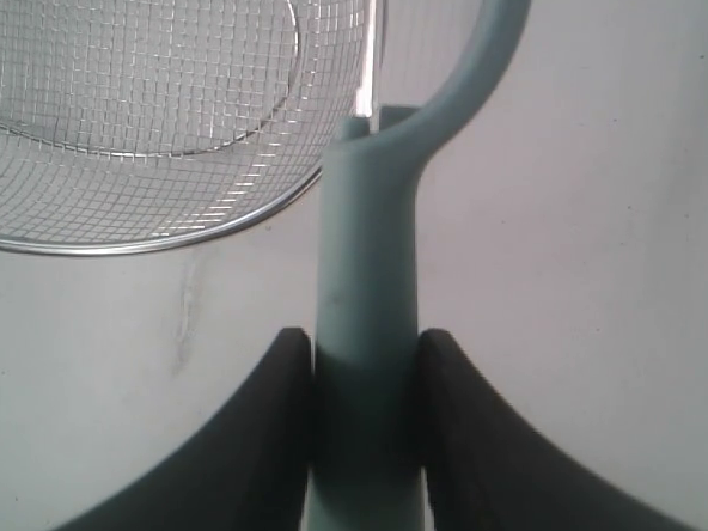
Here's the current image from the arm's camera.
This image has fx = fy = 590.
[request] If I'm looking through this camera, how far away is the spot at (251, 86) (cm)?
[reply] 29.7 centimeters.
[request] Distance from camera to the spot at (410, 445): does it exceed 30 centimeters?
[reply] No.
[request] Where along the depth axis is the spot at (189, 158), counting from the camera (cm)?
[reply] 30.7 centimeters.
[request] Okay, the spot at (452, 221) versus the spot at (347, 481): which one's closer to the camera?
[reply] The spot at (347, 481).
